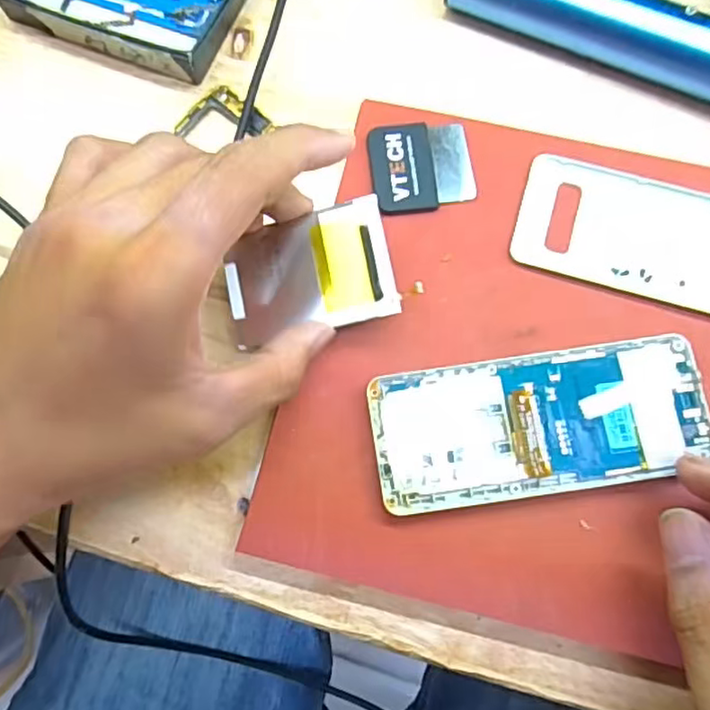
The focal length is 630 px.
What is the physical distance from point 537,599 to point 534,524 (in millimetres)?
25

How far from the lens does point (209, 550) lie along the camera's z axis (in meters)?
0.234

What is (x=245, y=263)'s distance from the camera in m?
0.247

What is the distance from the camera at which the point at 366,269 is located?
23.4 centimetres

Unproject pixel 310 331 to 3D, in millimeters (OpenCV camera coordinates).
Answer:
(-16, -8, 223)

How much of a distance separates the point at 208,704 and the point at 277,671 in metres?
0.043

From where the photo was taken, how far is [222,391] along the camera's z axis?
19.6 cm

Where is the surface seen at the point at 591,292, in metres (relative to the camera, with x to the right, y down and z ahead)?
(0.093, -0.025, 0.250)

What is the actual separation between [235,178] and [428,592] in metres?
0.154

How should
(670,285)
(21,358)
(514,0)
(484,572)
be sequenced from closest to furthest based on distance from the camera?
(21,358)
(484,572)
(670,285)
(514,0)

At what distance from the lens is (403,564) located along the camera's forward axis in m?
0.226

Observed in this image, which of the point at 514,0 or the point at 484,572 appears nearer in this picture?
the point at 484,572

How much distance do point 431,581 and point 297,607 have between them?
50mm

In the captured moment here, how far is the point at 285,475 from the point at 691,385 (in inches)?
6.06

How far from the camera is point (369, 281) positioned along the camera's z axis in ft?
0.765

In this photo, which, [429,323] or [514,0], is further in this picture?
[514,0]

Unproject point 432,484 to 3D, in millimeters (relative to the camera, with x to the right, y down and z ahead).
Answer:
(28, 47, 229)

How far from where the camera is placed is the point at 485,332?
246 millimetres

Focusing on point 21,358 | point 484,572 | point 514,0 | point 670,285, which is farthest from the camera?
point 514,0

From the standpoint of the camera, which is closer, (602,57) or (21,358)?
(21,358)

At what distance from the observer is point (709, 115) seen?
11.04 inches

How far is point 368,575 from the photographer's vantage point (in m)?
0.225

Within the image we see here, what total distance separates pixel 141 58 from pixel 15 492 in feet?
0.653
